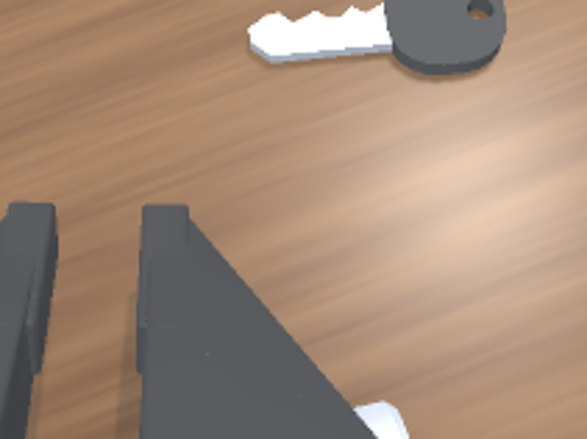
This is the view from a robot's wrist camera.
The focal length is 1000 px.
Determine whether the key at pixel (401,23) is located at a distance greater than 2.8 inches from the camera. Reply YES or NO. YES
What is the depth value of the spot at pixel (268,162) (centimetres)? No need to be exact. 15 centimetres
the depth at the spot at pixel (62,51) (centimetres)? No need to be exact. 16 centimetres
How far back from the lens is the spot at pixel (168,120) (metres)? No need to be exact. 0.15 metres
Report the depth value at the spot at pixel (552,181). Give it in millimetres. 150 millimetres
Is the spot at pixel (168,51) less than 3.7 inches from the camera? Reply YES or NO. NO
